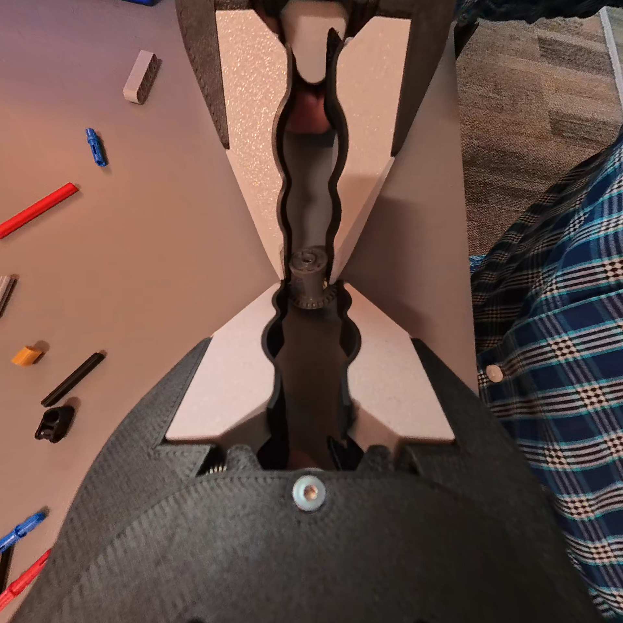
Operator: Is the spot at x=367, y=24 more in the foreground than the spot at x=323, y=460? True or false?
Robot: True
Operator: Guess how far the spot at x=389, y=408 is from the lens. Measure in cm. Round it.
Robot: 7
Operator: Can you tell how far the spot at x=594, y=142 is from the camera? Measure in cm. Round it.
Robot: 129
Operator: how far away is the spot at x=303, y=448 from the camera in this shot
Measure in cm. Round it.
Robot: 14
